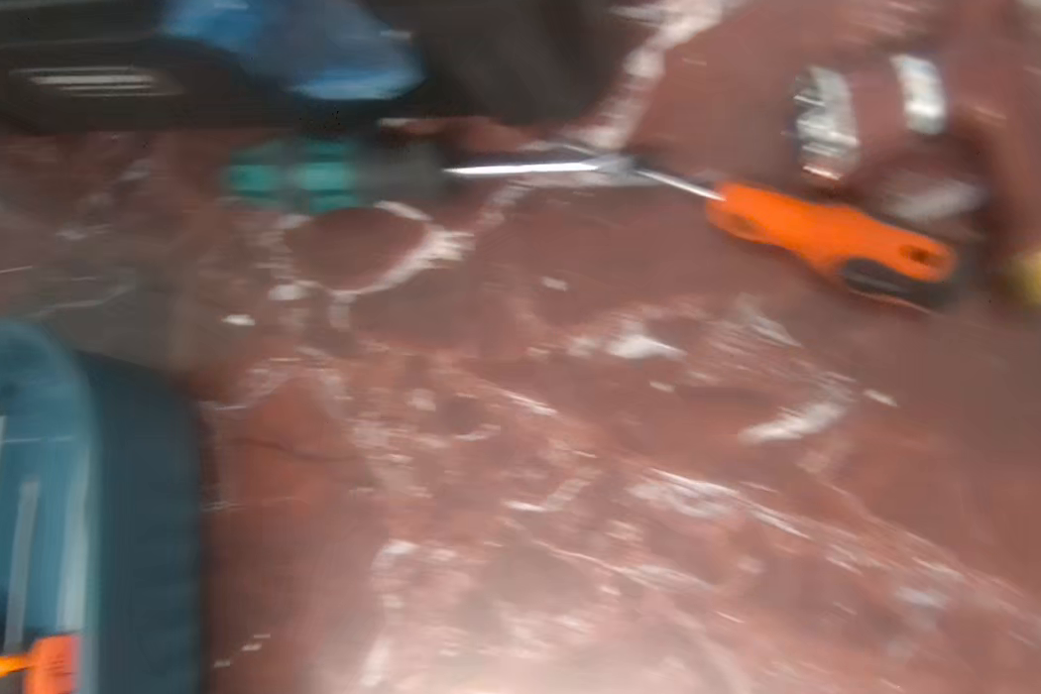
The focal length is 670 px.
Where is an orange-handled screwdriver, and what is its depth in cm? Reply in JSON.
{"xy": [879, 261], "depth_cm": 21.2}
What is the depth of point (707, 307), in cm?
24.9
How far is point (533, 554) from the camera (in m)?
0.26
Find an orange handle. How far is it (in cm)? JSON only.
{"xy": [54, 653], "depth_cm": 27.9}
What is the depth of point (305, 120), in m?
0.29
